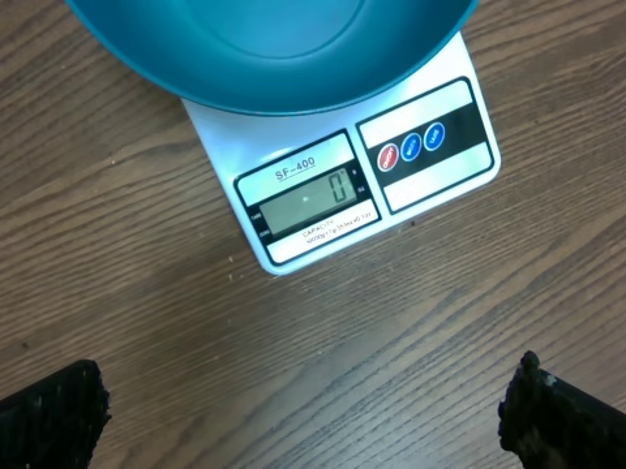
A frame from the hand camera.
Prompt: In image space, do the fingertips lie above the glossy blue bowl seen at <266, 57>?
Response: no

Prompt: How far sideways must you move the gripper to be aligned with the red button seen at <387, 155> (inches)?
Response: right: 1.6

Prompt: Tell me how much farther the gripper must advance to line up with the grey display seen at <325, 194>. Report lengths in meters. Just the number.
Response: 0.150

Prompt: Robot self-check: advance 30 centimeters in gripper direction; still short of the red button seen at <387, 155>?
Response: no

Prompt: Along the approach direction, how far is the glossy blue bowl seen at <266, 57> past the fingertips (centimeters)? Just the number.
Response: 15.2

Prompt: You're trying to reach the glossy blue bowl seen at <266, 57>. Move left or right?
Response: left

